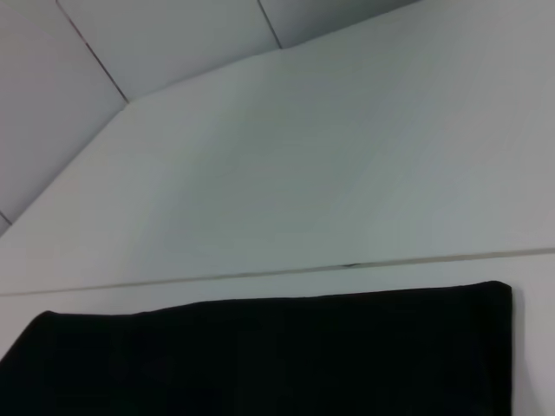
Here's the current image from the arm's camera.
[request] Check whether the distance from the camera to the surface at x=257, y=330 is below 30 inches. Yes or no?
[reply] yes
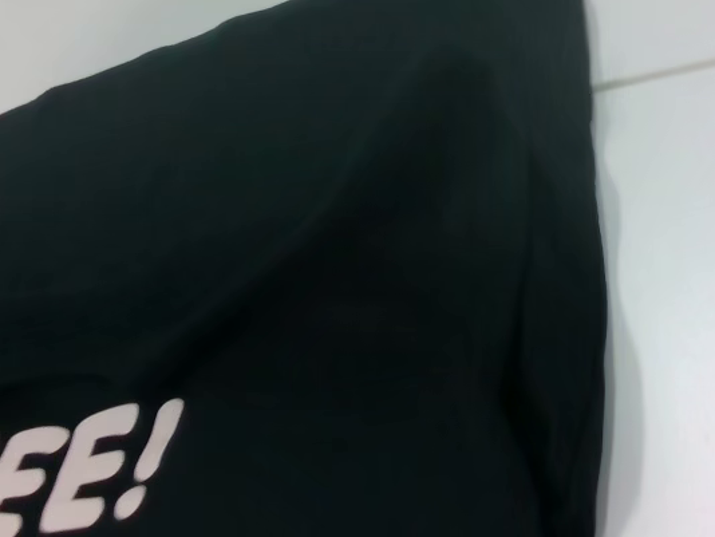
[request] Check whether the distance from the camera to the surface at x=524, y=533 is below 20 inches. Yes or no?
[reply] yes
